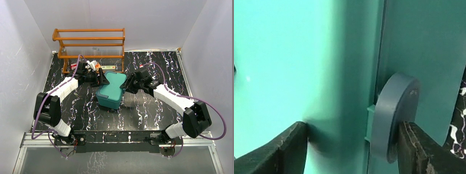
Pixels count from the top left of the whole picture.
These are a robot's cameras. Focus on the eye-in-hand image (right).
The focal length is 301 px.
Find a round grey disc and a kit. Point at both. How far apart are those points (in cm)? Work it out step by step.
Round grey disc: at (393, 107), depth ≈ 14.0 cm
Kit: at (292, 22), depth ≈ 12.6 cm
Difference across the image ≈ 5.7 cm
Depth difference = 14.0 - 12.6 = 1.4 cm
Straight-line distance = sqrt(difference across the image^2 + depth difference^2) = sqrt(5.7^2 + 1.4^2) = 5.9 cm
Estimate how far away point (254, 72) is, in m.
0.167
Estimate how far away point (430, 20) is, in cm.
16.6
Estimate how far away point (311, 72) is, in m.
0.129
